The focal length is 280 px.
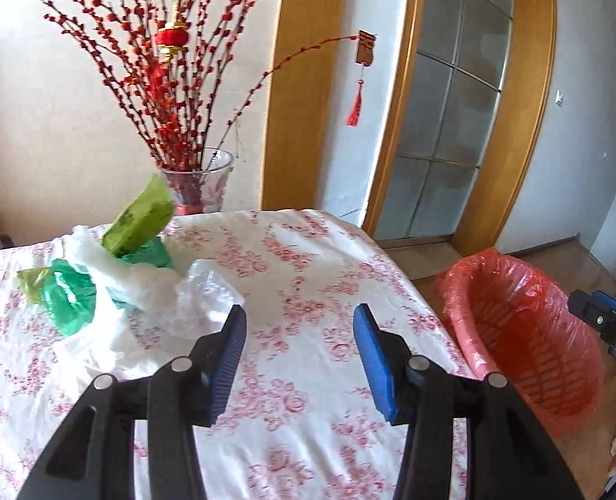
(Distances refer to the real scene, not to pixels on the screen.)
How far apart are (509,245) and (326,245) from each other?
1.840m

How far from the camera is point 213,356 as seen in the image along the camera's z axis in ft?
0.270

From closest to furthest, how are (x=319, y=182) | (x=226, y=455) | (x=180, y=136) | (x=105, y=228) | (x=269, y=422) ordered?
(x=226, y=455)
(x=269, y=422)
(x=105, y=228)
(x=180, y=136)
(x=319, y=182)

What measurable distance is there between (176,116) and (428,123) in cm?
120.5

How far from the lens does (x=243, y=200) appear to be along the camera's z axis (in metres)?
0.784

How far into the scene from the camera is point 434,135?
3.925ft

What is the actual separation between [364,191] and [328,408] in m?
0.804

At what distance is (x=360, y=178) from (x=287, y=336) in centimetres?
72.9

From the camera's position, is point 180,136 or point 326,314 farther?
point 180,136

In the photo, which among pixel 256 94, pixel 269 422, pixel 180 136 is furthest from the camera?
pixel 256 94

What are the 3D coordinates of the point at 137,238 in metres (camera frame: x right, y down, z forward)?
(-0.160, -0.011, 0.223)

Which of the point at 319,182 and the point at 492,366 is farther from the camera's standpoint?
the point at 319,182

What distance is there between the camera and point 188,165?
0.394 meters

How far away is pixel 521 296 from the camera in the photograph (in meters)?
0.343

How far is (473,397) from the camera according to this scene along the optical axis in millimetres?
65

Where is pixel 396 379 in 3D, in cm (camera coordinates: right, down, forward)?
(2.7, 3.9, 7.3)

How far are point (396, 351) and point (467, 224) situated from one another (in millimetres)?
1769

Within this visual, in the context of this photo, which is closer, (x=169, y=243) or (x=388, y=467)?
(x=388, y=467)

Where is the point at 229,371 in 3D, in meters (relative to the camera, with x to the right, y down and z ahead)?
(-0.027, 0.043, 0.088)

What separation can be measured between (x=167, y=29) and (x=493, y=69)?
5.385 ft

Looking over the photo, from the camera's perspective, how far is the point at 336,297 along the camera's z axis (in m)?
0.266

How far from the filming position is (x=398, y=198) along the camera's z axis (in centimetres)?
137.4

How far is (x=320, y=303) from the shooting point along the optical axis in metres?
0.257
